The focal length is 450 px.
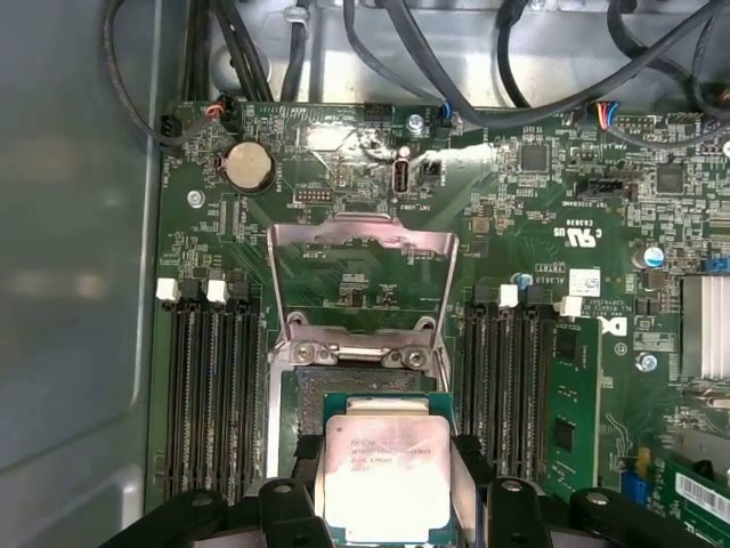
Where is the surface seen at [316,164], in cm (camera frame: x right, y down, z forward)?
(-2.0, -4.9, 19.6)

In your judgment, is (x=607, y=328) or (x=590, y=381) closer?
(x=590, y=381)

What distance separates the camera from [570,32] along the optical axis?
0.210 metres

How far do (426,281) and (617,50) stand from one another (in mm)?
142

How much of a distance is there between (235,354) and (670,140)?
0.207 metres

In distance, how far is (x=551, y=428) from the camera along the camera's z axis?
17.9cm

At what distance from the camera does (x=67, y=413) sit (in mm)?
147

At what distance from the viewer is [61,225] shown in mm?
140

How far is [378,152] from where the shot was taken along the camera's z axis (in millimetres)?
196

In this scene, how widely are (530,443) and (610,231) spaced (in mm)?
96

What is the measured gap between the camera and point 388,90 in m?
0.210

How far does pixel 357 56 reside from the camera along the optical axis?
0.694 feet

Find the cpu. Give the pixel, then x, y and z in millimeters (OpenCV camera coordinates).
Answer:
(388, 481), at (9, 69, 154)

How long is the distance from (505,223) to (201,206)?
13.1 cm

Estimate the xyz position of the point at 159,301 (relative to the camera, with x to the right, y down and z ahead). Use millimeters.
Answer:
(-87, 10, 193)

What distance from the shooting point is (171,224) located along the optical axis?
197 mm

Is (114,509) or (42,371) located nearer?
(42,371)
